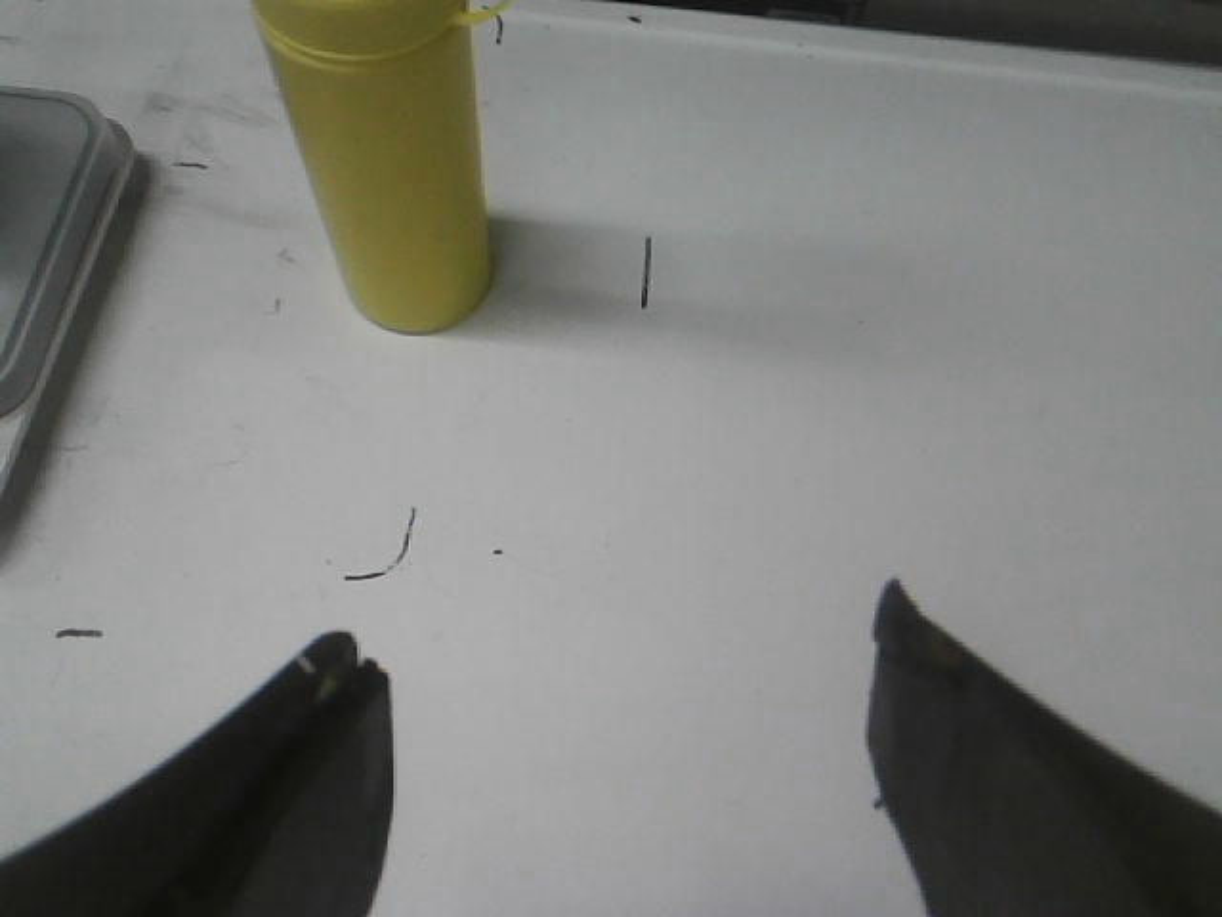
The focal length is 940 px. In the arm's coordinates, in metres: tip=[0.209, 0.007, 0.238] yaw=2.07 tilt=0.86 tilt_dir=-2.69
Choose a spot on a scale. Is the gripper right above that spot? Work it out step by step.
Scale: pixel (65, 157)
Where the gripper would land: (596, 855)
Offset right in the image ~ -0.209 m
Offset up in the image ~ 0.252 m
Image right, in the arm's axes = (cos(yaw), sin(yaw)) = (cos(2.07), sin(2.07)) = (-0.479, 0.878)
Image up, in the arm's axes = (-sin(yaw), cos(yaw)) = (-0.878, -0.479)
Move = offset right * image right + offset up * image up = -0.209 * (-0.479, 0.878) + 0.252 * (-0.878, -0.479) = (-0.121, -0.304) m
New position = tip + move = (0.209, 0.007) + (-0.121, -0.304) = (0.088, -0.297) m
Length of the move = sqrt((-0.121)**2 + (-0.304)**2) = 0.327 m
Lined up (within 0.02 m)? 0.327 >= 0.02, so no
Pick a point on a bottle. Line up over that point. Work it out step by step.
Bottle: pixel (375, 75)
Where the gripper would land: (596, 855)
Offset right in the image ~ -0.066 m
Offset up in the image ~ 0.195 m
Image right, in the arm's axes = (cos(yaw), sin(yaw)) = (cos(2.07), sin(2.07)) = (-0.479, 0.878)
Image up, in the arm's axes = (-sin(yaw), cos(yaw)) = (-0.878, -0.479)
Move = offset right * image right + offset up * image up = -0.066 * (-0.479, 0.878) + 0.195 * (-0.878, -0.479) = (-0.140, -0.151) m
New position = tip + move = (0.209, 0.007) + (-0.140, -0.151) = (0.069, -0.144) m
Length of the move = sqrt((-0.140)**2 + (-0.151)**2) = 0.206 m
Lined up already (within 0.02 m)? 0.206 >= 0.02, so no
